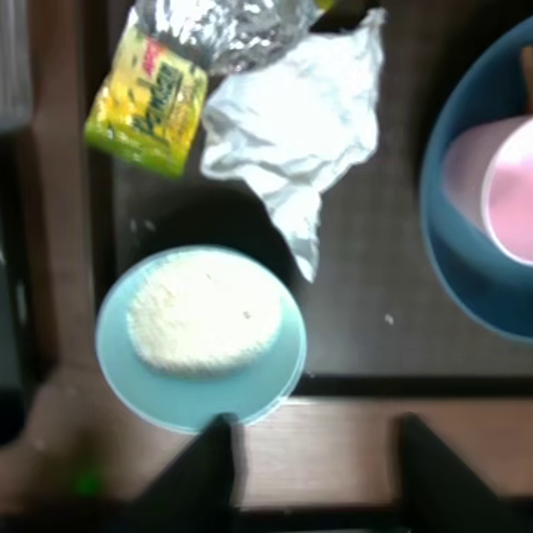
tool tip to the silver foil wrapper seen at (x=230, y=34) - 23.1 cm
